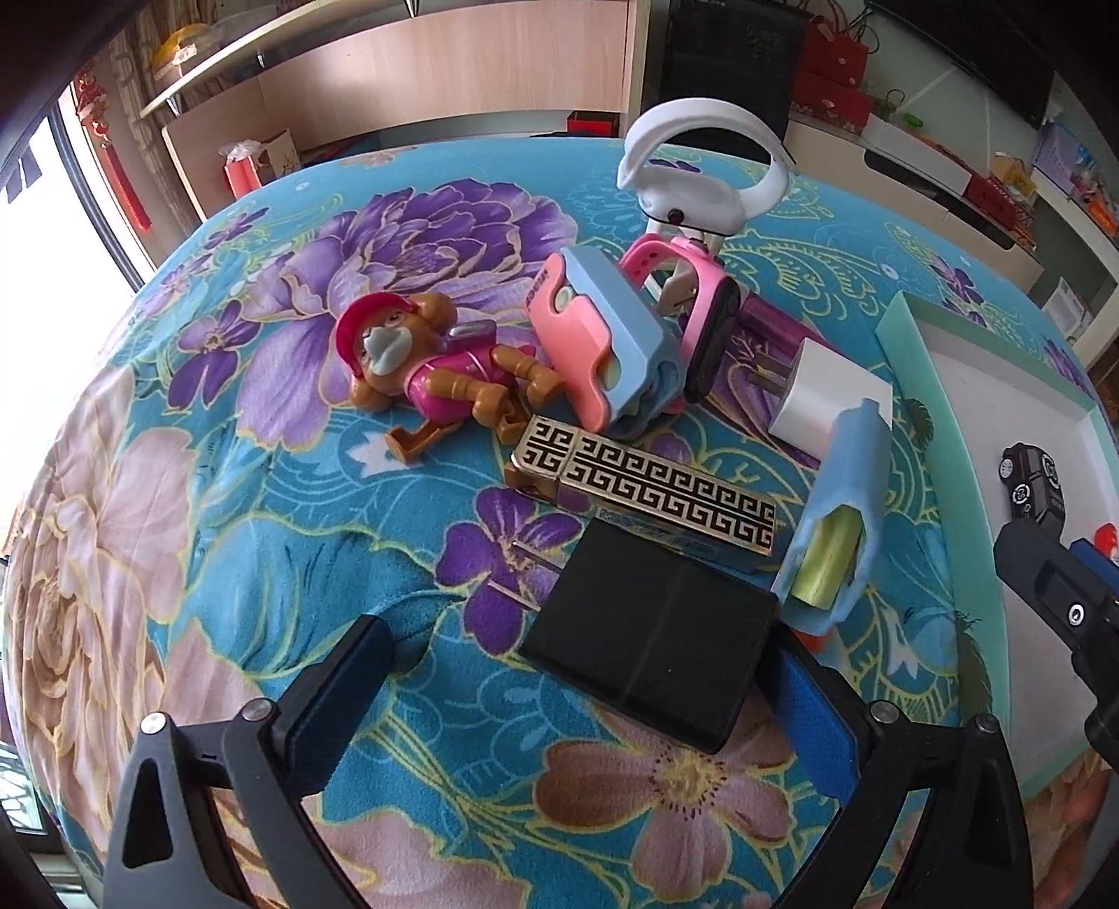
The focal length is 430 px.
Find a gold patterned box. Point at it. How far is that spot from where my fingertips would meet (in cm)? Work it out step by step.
Where the fingertips would meet: pixel (567, 605), depth ≈ 13.1 cm
Gold patterned box: pixel (650, 489), depth ≈ 11.9 cm
Ahead = object depth - fingertip depth = 11.9 - 13.1 = -1.2 cm
Right of the fingertips ≈ 2.4 cm
Down from the fingertips ≈ -3.6 cm
Total distance = sqrt(ahead^2 + right^2 + down^2) = sqrt((-1.2)^2 + 2.4^2 + (-3.6)^2) = 4.5 cm
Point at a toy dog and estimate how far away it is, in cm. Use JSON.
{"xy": [420, 363], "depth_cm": 12.7}
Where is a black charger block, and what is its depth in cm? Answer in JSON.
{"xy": [659, 643], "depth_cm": 8.8}
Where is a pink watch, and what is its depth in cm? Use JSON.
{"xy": [700, 309], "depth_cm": 12.3}
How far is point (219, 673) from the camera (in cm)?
10.0
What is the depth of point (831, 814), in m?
0.085
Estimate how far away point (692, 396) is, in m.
0.134
